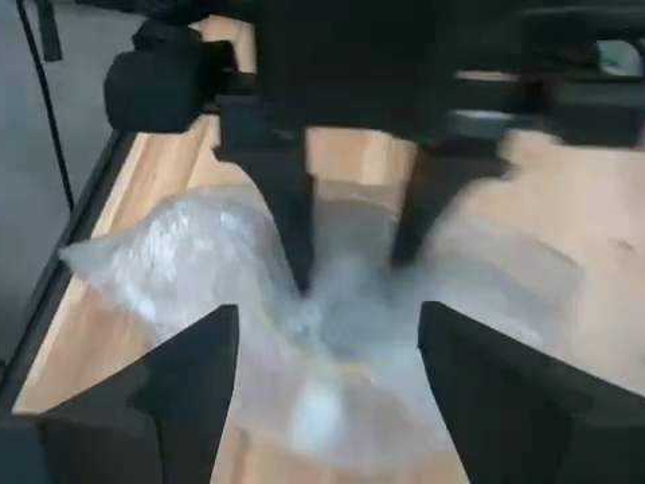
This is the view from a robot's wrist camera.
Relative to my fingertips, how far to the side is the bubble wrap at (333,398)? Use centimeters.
right: 1.1 cm
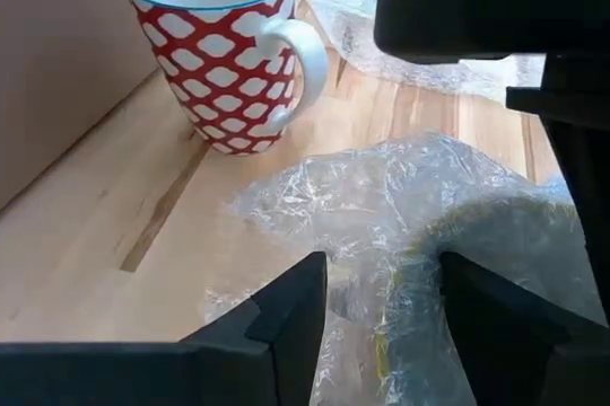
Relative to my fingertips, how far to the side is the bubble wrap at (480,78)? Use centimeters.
right: 10.0 cm
